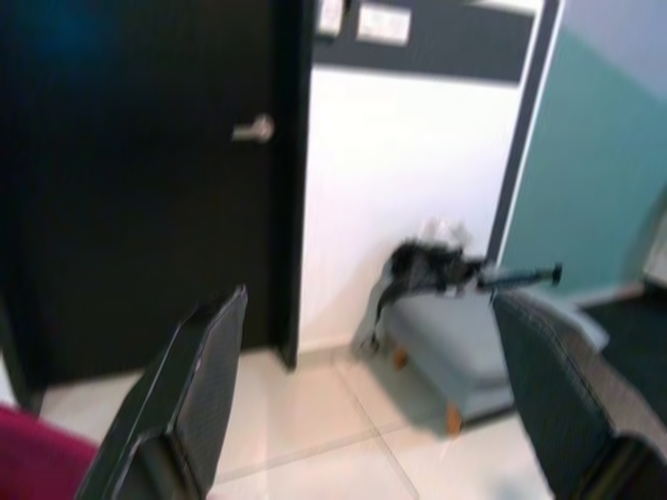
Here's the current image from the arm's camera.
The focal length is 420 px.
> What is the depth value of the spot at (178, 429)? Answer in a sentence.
The depth of the spot at (178, 429) is 68 millimeters.
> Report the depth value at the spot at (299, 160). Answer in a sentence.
The estimated depth of the spot at (299, 160) from the camera is 1187 millimeters.
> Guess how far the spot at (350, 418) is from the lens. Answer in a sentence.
The image puts the spot at (350, 418) at a depth of 1285 millimeters.
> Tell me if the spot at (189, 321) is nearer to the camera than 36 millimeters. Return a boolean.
False
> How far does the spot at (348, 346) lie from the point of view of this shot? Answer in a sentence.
The camera's distance to the spot at (348, 346) comes out to 1510 millimeters.
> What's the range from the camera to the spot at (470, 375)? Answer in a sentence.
From the lens, the spot at (470, 375) is about 1053 millimeters away.
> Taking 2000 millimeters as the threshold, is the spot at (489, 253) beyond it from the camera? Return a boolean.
False
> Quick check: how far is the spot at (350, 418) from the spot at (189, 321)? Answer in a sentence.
The Euclidean distance from the spot at (350, 418) to the spot at (189, 321) measures 1304 millimeters.
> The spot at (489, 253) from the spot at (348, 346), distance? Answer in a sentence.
The estimated distance from the spot at (348, 346) to the spot at (489, 253) is 652 millimeters.
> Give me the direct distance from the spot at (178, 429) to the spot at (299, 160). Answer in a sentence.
The segment joining the spot at (178, 429) and the spot at (299, 160) has a length of 1151 millimeters.
